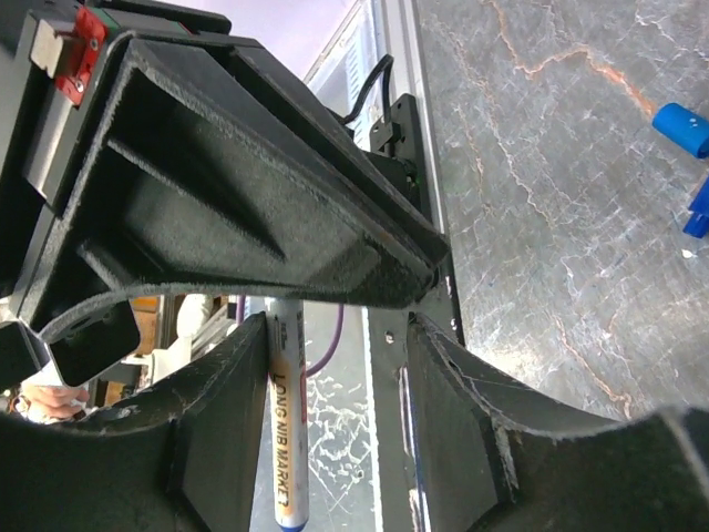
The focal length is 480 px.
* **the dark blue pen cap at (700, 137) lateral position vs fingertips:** right 17 centimeters
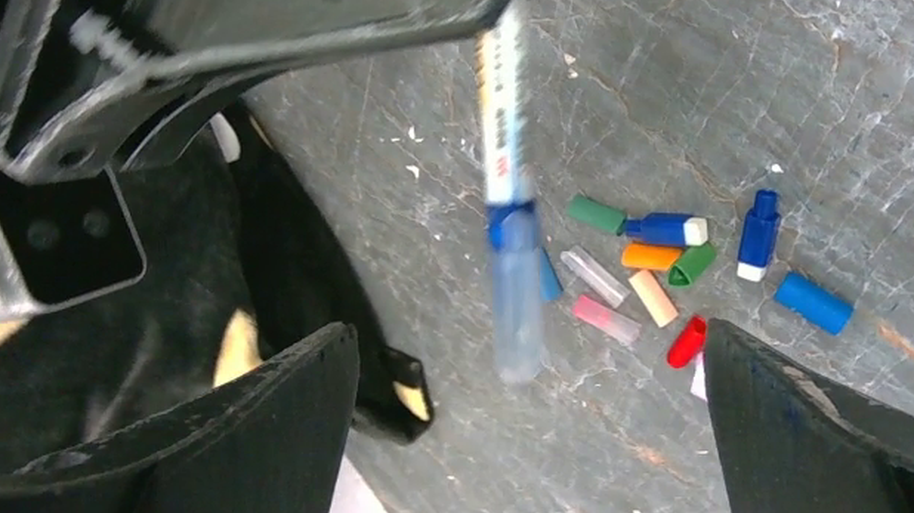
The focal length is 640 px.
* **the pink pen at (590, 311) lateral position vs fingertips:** right 3 centimeters
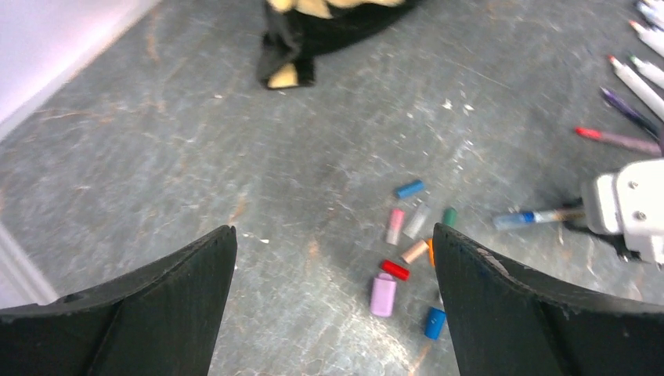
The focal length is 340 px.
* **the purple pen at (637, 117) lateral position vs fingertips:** right 35 centimeters
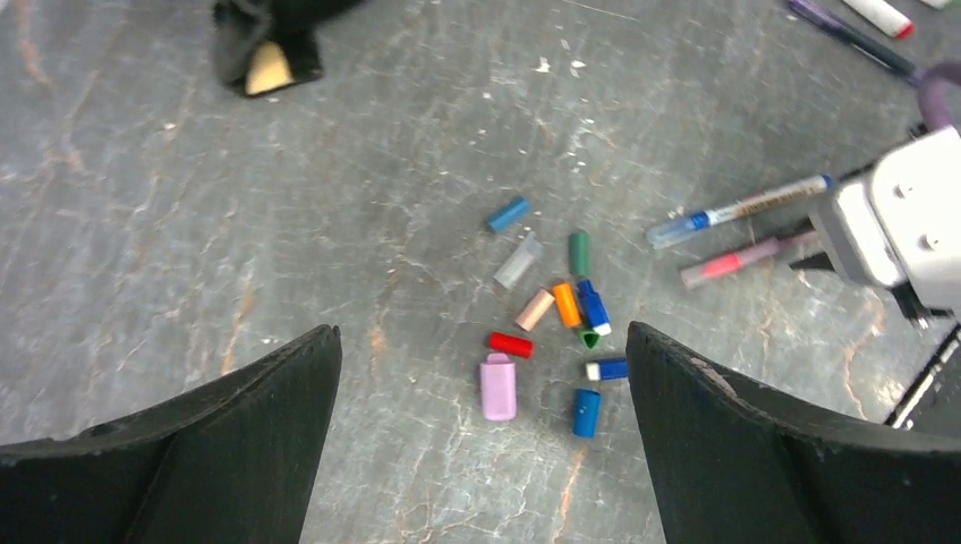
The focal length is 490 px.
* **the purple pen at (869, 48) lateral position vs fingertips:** right 28 centimeters
